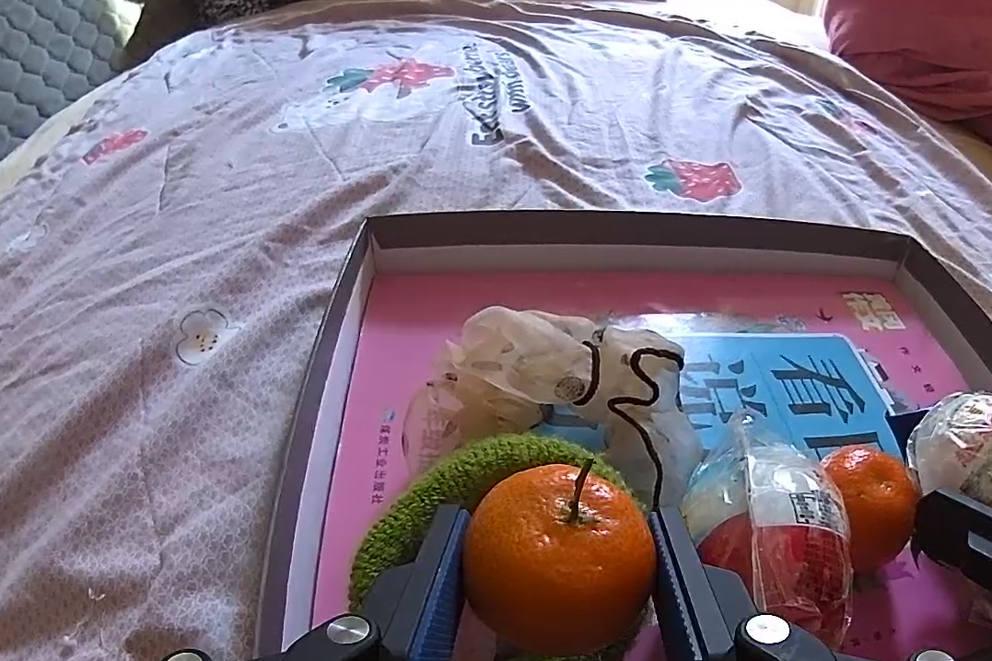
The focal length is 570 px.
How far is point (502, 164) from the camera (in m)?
0.342
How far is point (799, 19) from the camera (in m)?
1.059
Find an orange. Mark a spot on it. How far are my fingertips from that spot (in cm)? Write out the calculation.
Where the fingertips would meet: at (563, 523), depth ~ 13.1 cm
Orange: at (554, 585), depth ~ 9.3 cm
Forward = object depth - fingertip depth = 9.3 - 13.1 = -3.8 cm
Right of the fingertips ~ -0.1 cm
Down from the fingertips ~ 0.1 cm
Straight-line distance = sqrt(forward**2 + right**2 + down**2) = sqrt((-3.8)**2 + (-0.1)**2 + 0.1**2) = 3.8 cm
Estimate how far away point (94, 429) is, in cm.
16.9
